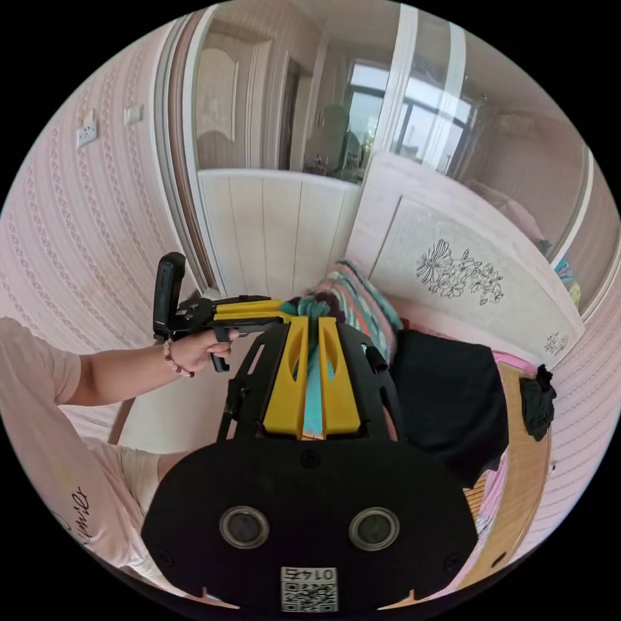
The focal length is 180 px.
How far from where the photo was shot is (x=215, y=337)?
22.6 centimetres

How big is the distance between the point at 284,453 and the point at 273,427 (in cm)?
1.4

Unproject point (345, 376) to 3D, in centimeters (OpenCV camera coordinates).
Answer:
(1.5, 2.6, 7.7)

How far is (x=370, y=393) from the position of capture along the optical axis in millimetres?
69

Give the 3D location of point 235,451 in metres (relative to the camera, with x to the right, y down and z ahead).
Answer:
(-0.024, 0.041, 0.044)

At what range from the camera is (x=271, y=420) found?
0.198ft

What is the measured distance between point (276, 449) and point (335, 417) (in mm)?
25

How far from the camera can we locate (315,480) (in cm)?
3.8

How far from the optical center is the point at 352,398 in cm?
6.8

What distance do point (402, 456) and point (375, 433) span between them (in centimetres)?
1.4

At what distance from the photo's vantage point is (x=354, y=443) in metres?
0.048

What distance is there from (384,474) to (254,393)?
2.20 inches

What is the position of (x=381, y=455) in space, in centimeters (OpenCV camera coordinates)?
(2.1, 4.2, 4.3)

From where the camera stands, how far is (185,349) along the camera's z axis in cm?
23.0

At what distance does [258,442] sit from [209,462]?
0.017 metres

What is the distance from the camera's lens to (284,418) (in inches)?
2.41

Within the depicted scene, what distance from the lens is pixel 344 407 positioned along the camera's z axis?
0.213 ft
